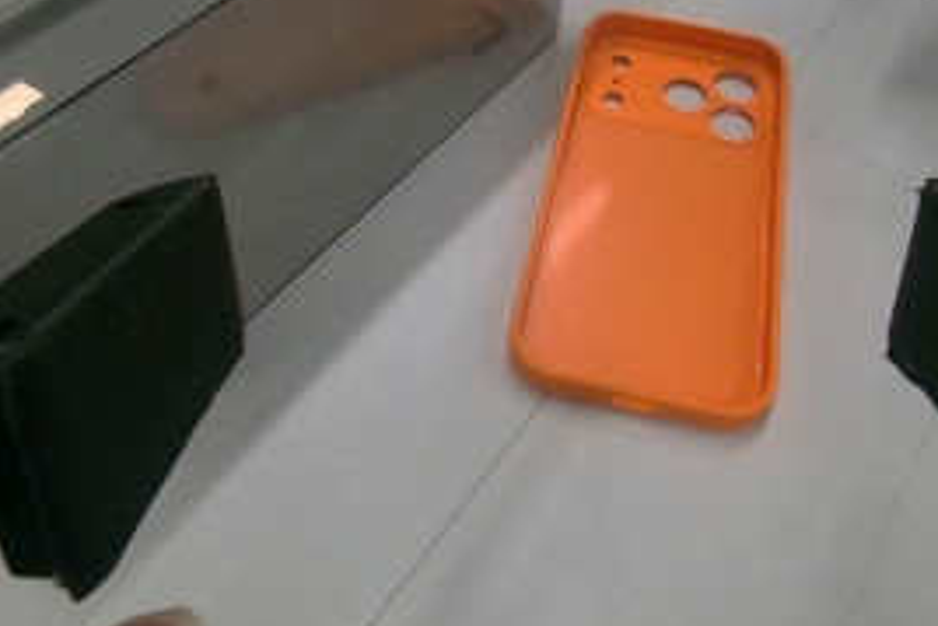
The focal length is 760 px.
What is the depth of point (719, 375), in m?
0.217
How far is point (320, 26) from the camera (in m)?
0.172
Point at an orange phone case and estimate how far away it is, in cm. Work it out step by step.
Location: (652, 288)
Edge pixels: (549, 195), (782, 242)
Apparent size = √((782 − 549)² + (242 − 195)²) = 238 px
True size ≈ 7.6 cm
Depth = focal length × true size / apparent size = 760 × 7.6 / 238 = 24.3 cm
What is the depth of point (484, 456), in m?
0.201
